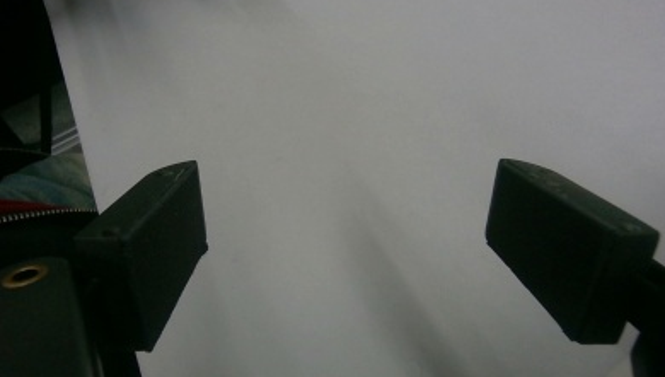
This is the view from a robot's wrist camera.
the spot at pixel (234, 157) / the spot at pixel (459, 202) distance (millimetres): 124
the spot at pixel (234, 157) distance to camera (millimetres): 212
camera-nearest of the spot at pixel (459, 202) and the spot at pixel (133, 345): spot at pixel (133, 345)
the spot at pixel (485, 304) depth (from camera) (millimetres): 151
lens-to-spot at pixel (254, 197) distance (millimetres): 196
